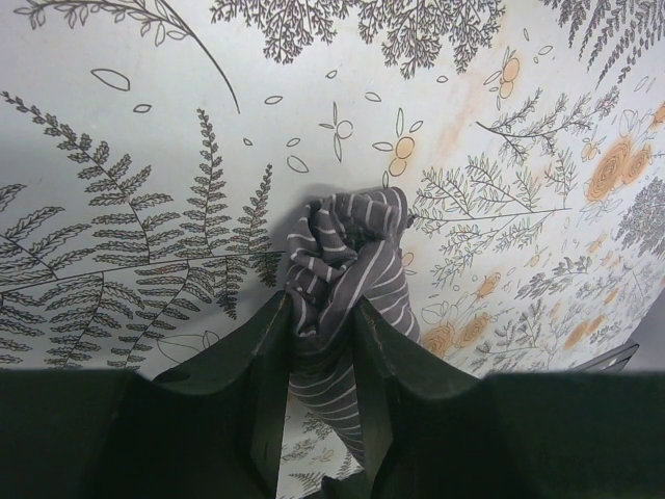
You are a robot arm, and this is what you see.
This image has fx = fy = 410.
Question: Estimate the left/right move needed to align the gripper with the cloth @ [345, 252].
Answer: right: 0.3 inches

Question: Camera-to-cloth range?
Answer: ~5.5 inches

